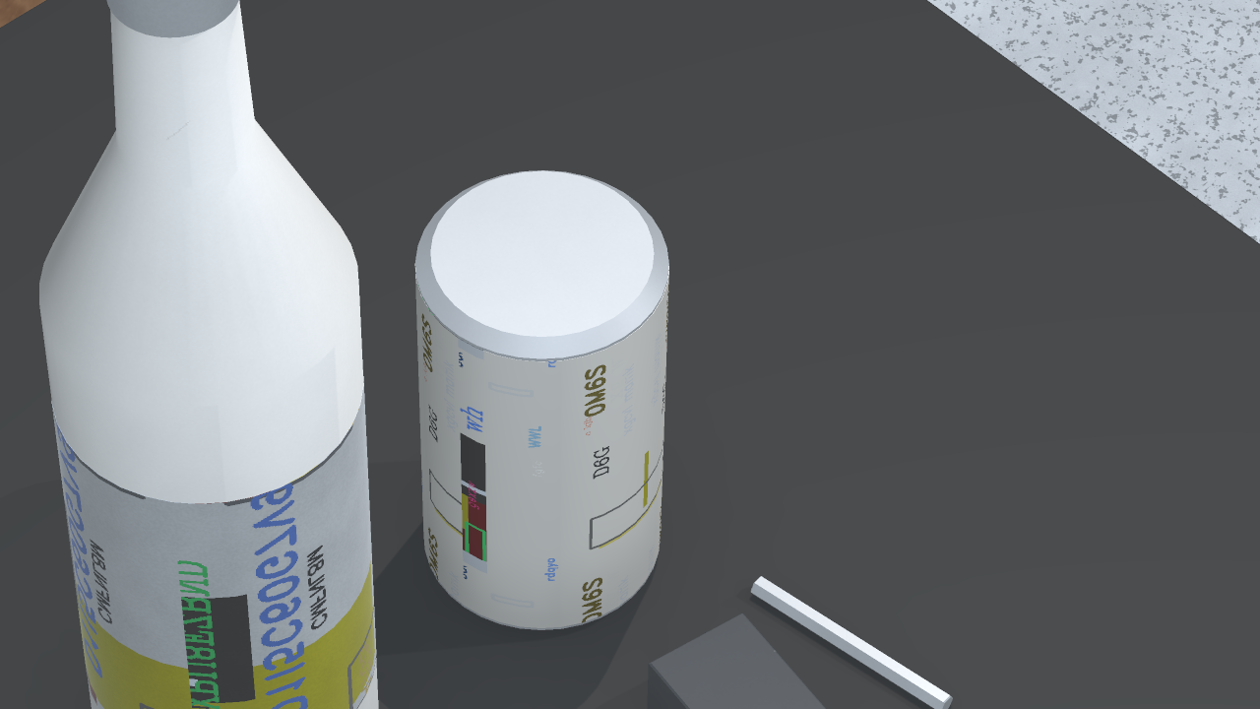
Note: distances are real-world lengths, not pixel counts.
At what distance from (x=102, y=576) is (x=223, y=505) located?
0.177 feet

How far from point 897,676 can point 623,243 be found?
0.490ft

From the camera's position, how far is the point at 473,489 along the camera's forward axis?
1.18 metres

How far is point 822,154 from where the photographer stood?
4.410 ft

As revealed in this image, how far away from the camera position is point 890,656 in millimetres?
1221

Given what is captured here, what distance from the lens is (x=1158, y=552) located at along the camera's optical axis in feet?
4.09

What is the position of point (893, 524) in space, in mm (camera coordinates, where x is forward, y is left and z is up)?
(1251, -74, -48)

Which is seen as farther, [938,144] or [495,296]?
[938,144]

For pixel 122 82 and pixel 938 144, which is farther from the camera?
pixel 938 144

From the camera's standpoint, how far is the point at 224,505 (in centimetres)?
106.1

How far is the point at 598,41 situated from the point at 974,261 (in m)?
0.14

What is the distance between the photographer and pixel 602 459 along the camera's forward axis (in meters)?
1.17

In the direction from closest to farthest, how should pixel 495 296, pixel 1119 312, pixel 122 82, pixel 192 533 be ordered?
pixel 122 82, pixel 192 533, pixel 495 296, pixel 1119 312

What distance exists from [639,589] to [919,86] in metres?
0.22

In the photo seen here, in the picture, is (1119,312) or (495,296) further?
(1119,312)

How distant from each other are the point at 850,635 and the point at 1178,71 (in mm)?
1428

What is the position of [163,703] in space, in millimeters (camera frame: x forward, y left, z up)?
(1124, 118, -88)

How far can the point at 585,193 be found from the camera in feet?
3.82

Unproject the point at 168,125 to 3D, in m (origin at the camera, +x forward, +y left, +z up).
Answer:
(0.994, 0.103, 0.051)

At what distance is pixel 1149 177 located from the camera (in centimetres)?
134.0

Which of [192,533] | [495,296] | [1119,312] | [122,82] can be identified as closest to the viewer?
[122,82]

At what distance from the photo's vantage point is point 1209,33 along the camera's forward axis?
2.62 metres

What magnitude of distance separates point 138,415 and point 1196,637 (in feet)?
1.10
